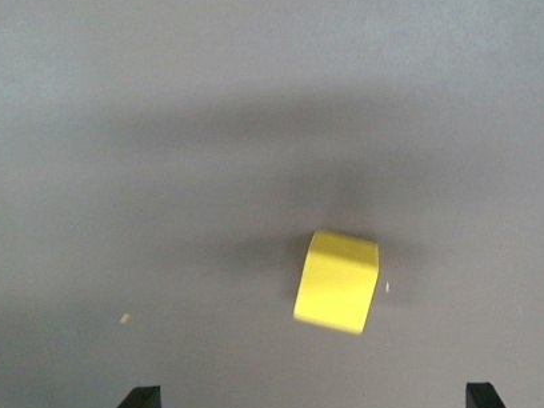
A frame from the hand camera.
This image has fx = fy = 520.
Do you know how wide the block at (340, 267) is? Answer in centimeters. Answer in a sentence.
The span of the block at (340, 267) from edge to edge is 4.8 cm.

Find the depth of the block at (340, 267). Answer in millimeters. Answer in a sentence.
Measured from the camera, the block at (340, 267) is 345 mm away.

